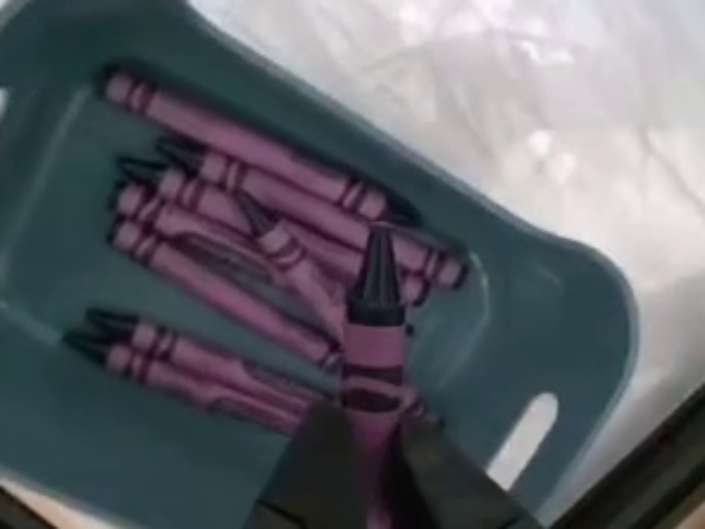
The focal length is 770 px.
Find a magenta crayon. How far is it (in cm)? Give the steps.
Position in the image: (134, 94)
Edge pixels: (107, 82), (414, 223)
Size in the image = sqrt((414 - 107)^2 + (223 - 82)^2) = 338 px
Physical size: about 8.9 cm
Depth = focal length * physical size / size in the image = 770 * 8.9 / 338 = 20.3 cm
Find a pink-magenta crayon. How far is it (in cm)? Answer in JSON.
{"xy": [139, 244], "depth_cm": 20.3}
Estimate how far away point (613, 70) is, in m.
0.22
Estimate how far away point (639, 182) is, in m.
0.23
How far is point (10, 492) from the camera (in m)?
0.23
